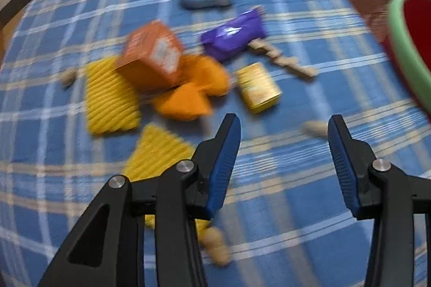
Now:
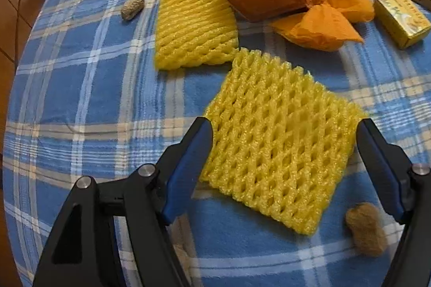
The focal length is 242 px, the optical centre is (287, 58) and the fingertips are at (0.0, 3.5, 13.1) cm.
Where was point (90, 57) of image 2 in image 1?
[43, 114]
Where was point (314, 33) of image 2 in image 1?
[176, 110]
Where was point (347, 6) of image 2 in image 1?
[206, 84]
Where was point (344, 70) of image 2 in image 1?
[202, 133]
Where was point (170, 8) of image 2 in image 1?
[92, 85]
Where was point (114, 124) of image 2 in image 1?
[63, 165]
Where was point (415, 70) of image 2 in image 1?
[263, 131]
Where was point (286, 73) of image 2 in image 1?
[165, 137]
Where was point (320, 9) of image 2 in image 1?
[184, 88]
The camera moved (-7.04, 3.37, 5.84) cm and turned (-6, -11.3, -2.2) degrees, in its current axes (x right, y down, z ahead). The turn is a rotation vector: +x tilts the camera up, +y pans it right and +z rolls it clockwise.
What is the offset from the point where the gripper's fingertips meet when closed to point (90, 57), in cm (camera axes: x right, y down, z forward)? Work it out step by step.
Match in image 1: (43, 114)
Lens distortion: too large to triangulate
Depth by eye ≈ 15.3 cm
Right of the camera ≈ -16.5 cm
Down from the camera ≈ -0.1 cm
From the fingertips = (right, down, depth) − fingertips = (-16.5, -0.1, 15.3) − (0.0, 3.5, 13.1) = (-16.5, -3.6, 2.2) cm
Between the fingers? no
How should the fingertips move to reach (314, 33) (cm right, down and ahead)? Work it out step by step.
Match in image 1: (176, 110)
Lens distortion: too large to triangulate
Depth by eye ≈ 13.7 cm
Right of the camera = (x − centre x) × depth / focal length = (314 − 287) × 13.7 / 242 = 1.5 cm
Down from the camera = (y − centre y) × depth / focal length = (33 − 58) × 13.7 / 242 = -1.4 cm
From the fingertips = (right, down, depth) − fingertips = (1.5, -1.4, 13.7) − (0.0, 3.5, 13.1) = (1.5, -4.9, 0.6) cm
Between the fingers? no
